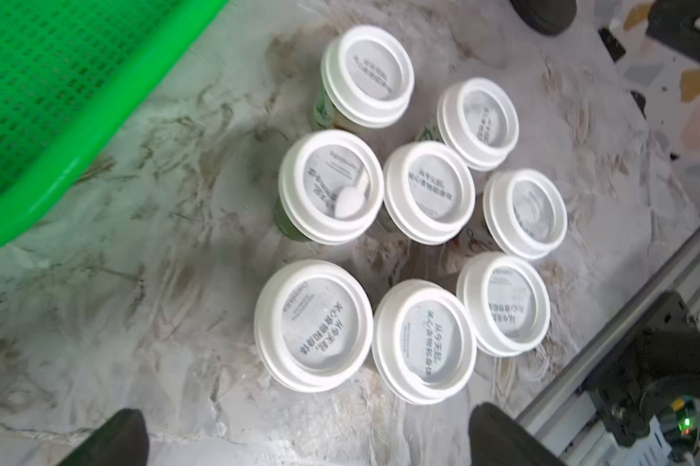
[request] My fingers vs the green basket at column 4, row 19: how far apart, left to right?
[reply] left 0.212 metres
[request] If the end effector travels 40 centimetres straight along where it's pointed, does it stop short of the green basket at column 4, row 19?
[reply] no
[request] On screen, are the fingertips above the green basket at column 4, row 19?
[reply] no
